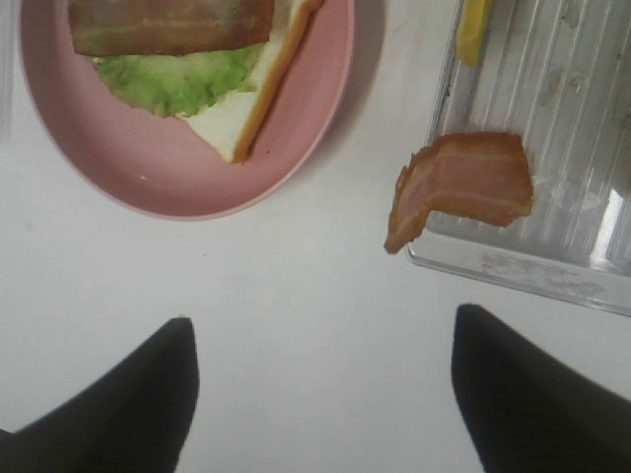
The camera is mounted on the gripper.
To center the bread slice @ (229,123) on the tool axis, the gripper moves 1.8 in left and 0.9 in up.
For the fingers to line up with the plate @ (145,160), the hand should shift 4.1 in left.
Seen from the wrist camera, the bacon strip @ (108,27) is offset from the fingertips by 4.5 in left.
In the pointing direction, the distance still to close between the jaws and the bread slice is 7.2 in.
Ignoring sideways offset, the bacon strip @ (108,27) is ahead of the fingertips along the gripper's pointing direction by 8.1 in.
